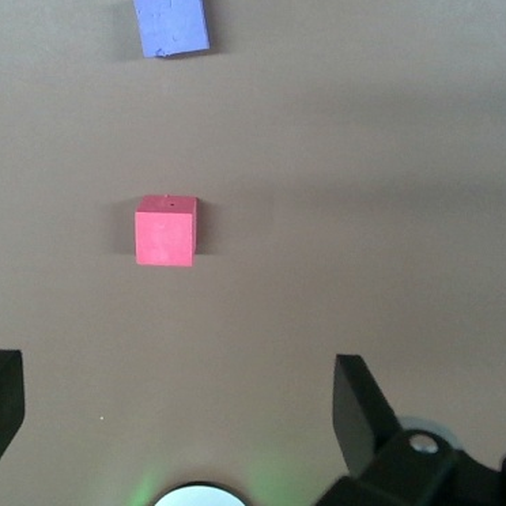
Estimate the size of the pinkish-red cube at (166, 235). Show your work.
Real size ≈ 7.9 cm
Endpoints: (166, 195), (166, 265)
Size in pixels = 265 - 195 = 70 px
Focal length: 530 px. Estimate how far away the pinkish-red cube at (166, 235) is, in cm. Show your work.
Distance = focal length × real size / size in pixels = 530 × 7.9 / 70 = 59.8 cm
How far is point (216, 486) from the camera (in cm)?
69.8
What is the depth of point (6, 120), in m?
0.584
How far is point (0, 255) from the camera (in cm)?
62.6
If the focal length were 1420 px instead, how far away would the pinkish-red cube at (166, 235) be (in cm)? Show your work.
Distance = focal length × real size / size in pixels = 1420 × 7.9 / 70 = 160.3 cm
